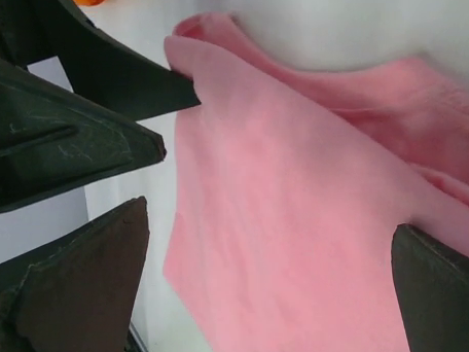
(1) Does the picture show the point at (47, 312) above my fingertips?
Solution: No.
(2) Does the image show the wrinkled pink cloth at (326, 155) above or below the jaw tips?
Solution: In the image, the wrinkled pink cloth at (326, 155) is above the jaw tips.
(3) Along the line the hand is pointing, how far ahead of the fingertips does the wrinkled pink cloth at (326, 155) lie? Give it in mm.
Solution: Approx. 42 millimeters.
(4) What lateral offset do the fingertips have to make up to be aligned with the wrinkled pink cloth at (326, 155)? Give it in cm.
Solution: 2.5 centimeters right, roughly.
